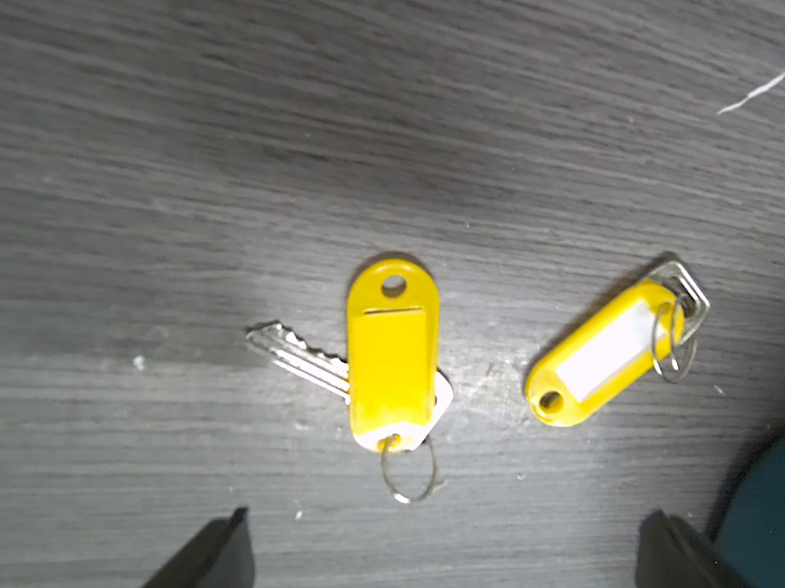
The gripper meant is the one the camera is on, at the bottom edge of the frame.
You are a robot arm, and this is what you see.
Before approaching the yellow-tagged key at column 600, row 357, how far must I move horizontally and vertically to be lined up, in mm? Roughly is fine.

46 millimeters to the right, 5 millimeters up

